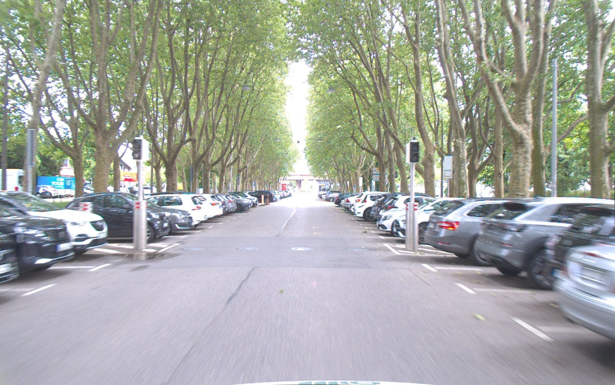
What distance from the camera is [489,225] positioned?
957 cm

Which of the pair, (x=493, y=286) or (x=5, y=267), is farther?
(x=493, y=286)

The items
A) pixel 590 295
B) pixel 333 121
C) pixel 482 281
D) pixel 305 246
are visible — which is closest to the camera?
pixel 590 295

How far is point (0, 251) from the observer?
7.17m

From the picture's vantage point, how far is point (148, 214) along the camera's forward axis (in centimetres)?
1447

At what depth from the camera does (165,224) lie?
1675 cm

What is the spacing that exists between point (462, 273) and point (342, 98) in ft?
168

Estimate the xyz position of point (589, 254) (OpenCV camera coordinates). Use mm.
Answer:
(2745, 619, 5120)

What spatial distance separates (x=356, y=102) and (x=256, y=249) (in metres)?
40.5

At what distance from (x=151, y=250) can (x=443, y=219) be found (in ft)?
25.3

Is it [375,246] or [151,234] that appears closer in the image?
[375,246]

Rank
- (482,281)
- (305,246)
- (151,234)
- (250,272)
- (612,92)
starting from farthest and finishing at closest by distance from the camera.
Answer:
(612,92), (151,234), (305,246), (250,272), (482,281)

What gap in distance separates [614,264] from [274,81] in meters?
56.7

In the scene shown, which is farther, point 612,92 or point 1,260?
point 612,92

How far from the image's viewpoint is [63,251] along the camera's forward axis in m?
9.74

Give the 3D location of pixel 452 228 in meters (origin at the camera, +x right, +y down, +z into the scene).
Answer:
(3.15, 0.84, 11.65)

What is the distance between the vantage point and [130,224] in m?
16.2

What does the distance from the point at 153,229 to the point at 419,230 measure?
27.1ft

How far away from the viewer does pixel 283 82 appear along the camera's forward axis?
6460cm

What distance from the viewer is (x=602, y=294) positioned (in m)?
4.77

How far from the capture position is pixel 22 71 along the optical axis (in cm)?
4202

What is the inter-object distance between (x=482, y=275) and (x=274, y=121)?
5348 centimetres

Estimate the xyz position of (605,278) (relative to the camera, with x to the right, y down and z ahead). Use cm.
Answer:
(274, 79, 484)
